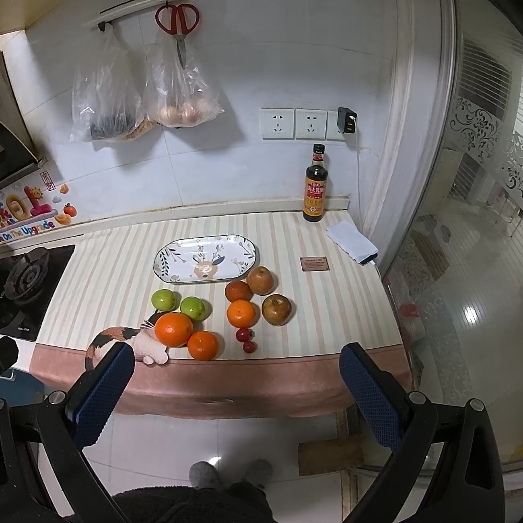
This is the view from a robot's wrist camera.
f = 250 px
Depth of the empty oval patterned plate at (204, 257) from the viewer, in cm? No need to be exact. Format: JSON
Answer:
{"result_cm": 67}
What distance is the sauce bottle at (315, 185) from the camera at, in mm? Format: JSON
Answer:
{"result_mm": 638}
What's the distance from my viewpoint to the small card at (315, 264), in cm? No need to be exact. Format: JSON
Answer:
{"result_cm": 64}
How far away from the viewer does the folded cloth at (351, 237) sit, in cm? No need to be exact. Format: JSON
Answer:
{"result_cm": 66}
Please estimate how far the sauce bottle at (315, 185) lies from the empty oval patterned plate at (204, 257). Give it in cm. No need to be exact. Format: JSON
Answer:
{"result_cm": 37}
